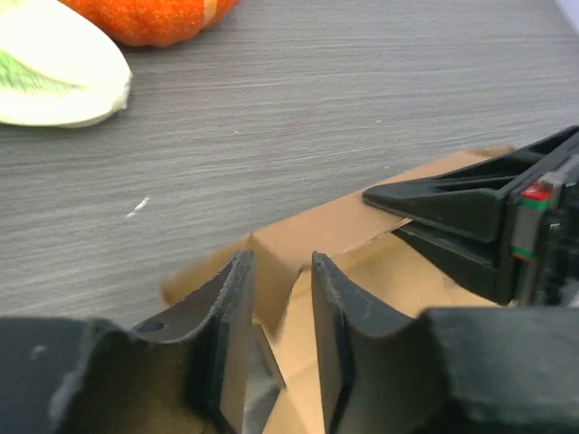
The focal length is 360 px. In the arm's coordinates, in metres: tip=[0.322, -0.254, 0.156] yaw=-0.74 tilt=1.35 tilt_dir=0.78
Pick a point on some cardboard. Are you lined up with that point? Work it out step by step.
Cardboard: pixel (345, 230)
Where the gripper would land, going straight down: (273, 275)
Error right in the image ≈ 0.037 m
Error up in the image ≈ 0.025 m
Image right, in the arm's axes = (cos(yaw), sin(yaw)) = (cos(-0.74), sin(-0.74)) = (0.738, -0.674)
Image up, in the arm's axes = (-sin(yaw), cos(yaw)) = (0.674, 0.738)
Move = error right · image right + error up · image up = 0.037 · (0.738, -0.674) + 0.025 · (0.674, 0.738) = (0.044, -0.006) m
New position = tip + move = (0.322, -0.254) + (0.044, -0.006) = (0.366, -0.260) m
Length of the move = √(0.044² + (-0.006)²) = 0.044 m
Lined up (within 0.02 m)? 0.044 ≥ 0.02, so no
